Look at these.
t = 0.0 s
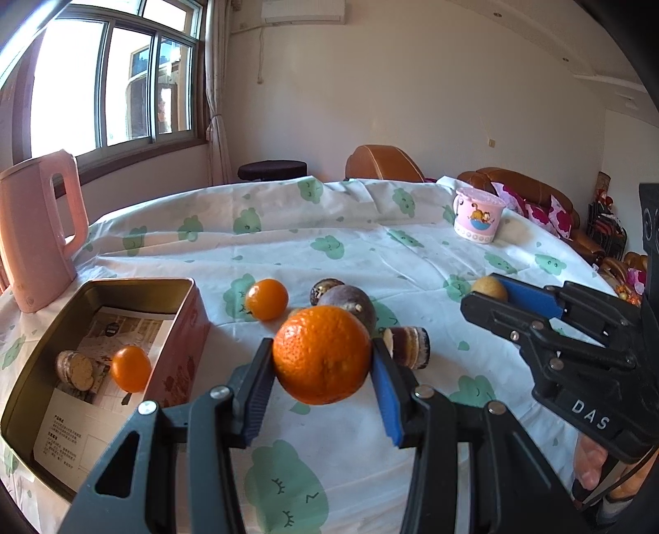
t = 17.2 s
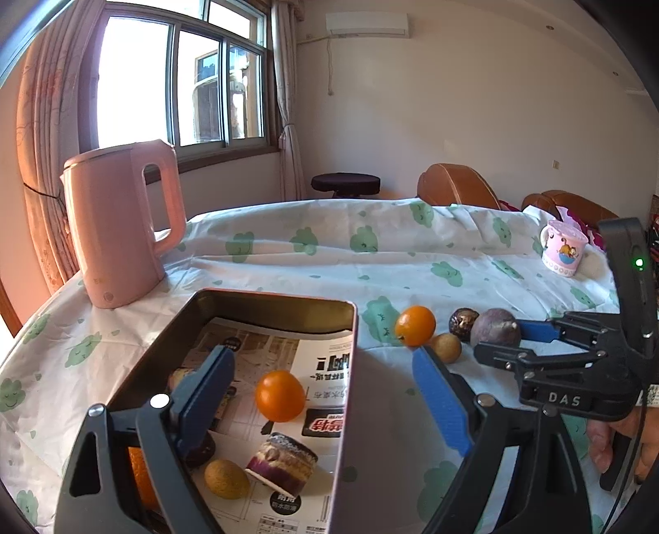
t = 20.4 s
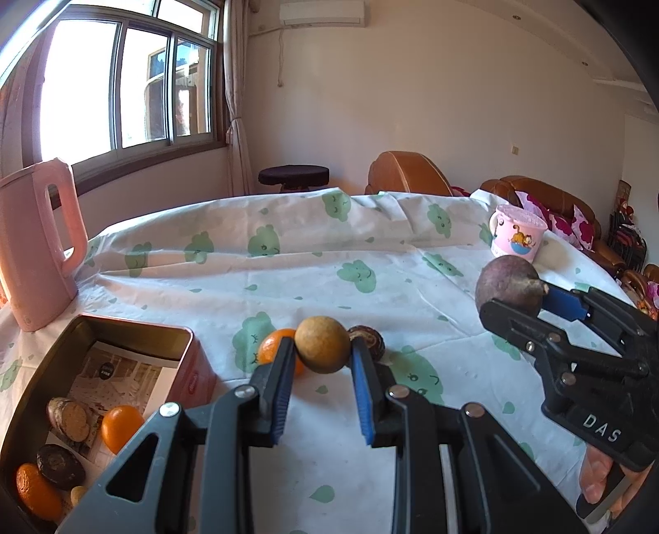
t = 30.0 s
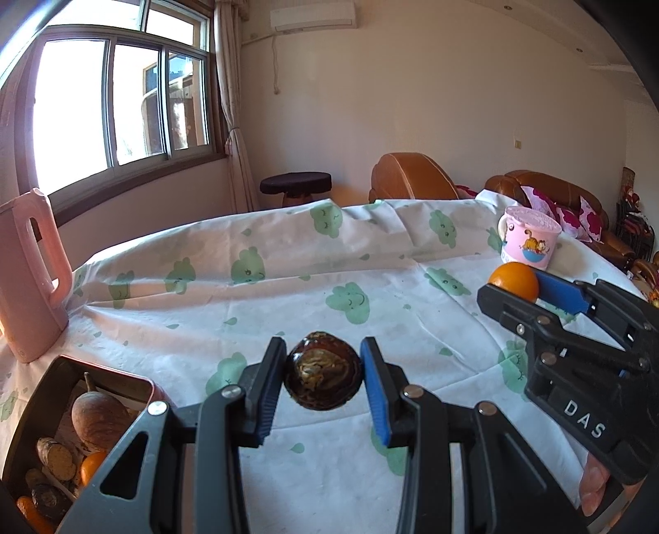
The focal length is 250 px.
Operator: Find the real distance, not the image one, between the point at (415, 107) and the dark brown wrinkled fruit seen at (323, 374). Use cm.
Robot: Roughly 249.8 cm.
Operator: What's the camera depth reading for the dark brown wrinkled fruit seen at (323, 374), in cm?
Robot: Roughly 9.7 cm.
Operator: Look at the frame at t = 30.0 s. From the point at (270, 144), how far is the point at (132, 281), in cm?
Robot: Roughly 226.7 cm.
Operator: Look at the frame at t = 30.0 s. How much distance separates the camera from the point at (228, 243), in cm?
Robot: Its depth is about 30.8 cm.
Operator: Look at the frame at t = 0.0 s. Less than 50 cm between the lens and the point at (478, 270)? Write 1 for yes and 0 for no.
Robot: 1
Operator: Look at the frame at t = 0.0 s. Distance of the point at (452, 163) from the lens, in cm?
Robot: Depth: 217.0 cm.
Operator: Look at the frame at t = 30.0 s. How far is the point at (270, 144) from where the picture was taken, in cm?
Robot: It's about 210.6 cm away.
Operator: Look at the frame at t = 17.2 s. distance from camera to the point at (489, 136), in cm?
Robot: That's 172.5 cm.
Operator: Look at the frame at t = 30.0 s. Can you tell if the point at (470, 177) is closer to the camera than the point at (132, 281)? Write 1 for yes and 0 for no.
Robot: 0
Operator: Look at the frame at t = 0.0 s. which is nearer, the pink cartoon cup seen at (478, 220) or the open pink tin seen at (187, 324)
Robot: Looks like the open pink tin.
